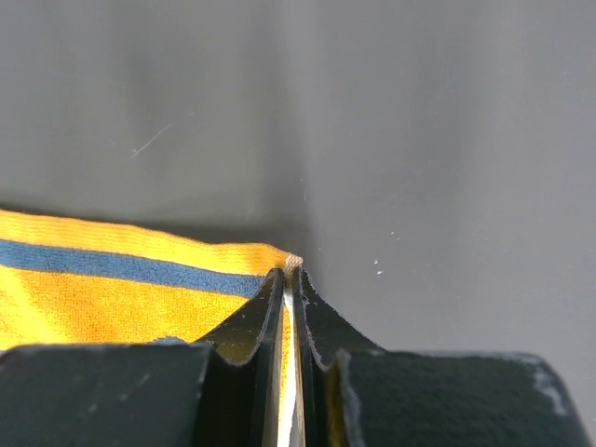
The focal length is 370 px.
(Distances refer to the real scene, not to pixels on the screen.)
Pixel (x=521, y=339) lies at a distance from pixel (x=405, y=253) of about 70 mm.
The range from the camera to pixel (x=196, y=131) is 157 mm.
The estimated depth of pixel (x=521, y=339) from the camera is 170 mm.
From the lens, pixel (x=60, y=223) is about 156 mm away.
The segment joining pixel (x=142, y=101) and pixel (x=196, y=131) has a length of 27 mm.
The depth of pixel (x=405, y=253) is 164 mm.
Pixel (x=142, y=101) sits 155 mm from the camera.
